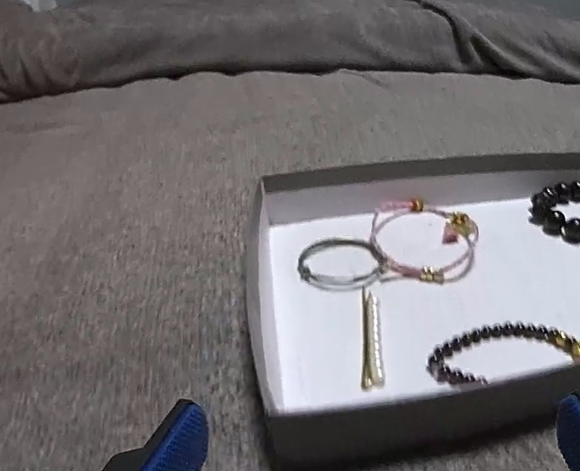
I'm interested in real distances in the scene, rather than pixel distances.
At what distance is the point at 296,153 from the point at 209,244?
0.16 metres

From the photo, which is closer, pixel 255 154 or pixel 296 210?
pixel 296 210

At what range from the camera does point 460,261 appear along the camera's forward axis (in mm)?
253

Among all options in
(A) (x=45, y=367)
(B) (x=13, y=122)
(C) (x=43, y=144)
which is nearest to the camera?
(A) (x=45, y=367)

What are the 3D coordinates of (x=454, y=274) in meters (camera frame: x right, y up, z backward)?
(0.090, -0.021, -0.244)

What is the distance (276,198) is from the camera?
0.990ft

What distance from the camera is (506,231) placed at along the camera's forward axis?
0.907 ft

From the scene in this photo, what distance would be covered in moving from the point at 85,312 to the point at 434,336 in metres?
0.19

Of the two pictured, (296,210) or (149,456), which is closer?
(149,456)

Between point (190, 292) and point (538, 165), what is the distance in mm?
253

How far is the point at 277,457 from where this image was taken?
146 mm

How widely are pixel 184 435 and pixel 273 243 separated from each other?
0.19 m

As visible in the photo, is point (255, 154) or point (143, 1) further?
point (143, 1)

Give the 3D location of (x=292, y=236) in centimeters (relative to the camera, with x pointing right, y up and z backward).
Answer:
(0.1, 0.0, -29.3)

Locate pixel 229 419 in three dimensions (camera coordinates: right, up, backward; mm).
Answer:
(-26, -71, -172)

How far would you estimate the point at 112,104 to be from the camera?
633 millimetres

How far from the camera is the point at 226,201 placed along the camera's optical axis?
341 millimetres

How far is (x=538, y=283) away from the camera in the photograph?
22.8cm

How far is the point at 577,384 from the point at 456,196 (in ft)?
0.62

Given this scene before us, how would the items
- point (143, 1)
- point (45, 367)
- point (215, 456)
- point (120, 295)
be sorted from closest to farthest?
point (215, 456) < point (45, 367) < point (120, 295) < point (143, 1)

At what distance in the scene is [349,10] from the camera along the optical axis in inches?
28.99

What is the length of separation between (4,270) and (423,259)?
0.28 m

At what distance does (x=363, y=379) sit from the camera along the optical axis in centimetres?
18.7
